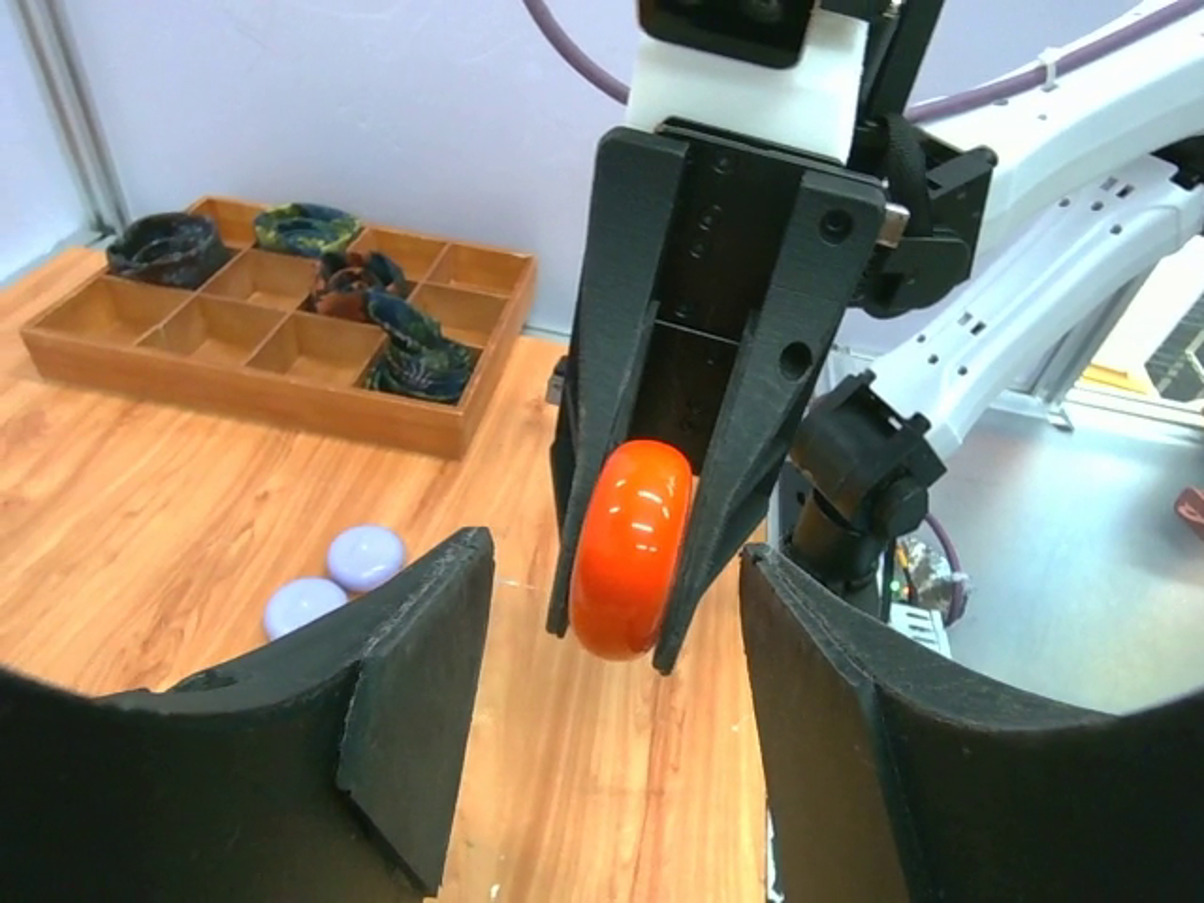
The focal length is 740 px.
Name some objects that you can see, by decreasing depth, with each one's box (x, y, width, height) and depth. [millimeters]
wooden compartment tray: [23, 198, 513, 261], 639 mm
light purple round disc: [327, 525, 77, 68], 474 mm

